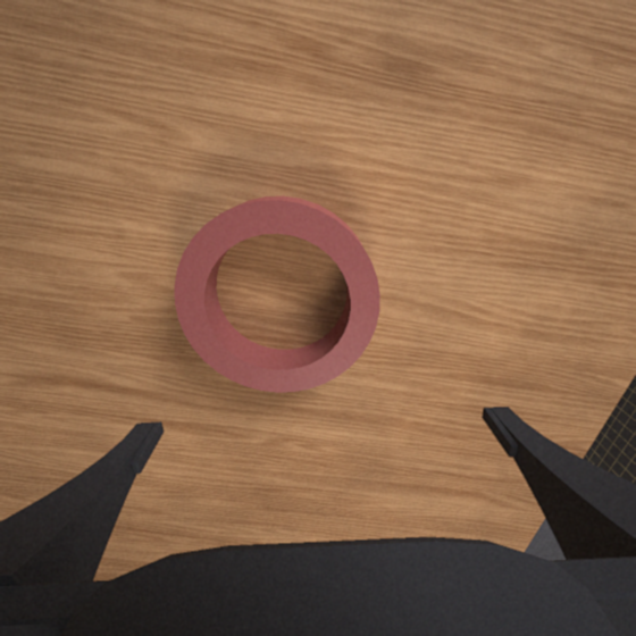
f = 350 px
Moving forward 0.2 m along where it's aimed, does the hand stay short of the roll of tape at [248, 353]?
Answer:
no
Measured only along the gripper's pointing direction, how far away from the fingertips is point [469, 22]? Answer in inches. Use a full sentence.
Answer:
Along the gripper's pointing direction, point [469, 22] lies ahead of the fingertips by 4.0 in.
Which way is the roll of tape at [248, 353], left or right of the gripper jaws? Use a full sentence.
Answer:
The roll of tape at [248, 353] is positioned to the gripper's left.
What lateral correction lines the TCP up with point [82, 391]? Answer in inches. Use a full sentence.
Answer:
Lining my fingers up with point [82, 391] takes a sideways move of 6.1 in left.
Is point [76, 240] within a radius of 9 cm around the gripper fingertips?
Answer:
no
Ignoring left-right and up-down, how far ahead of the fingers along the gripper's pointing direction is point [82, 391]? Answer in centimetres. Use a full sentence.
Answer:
The forward distance from the fingertips along the gripper's axis to point [82, 391] is 10.6 cm.
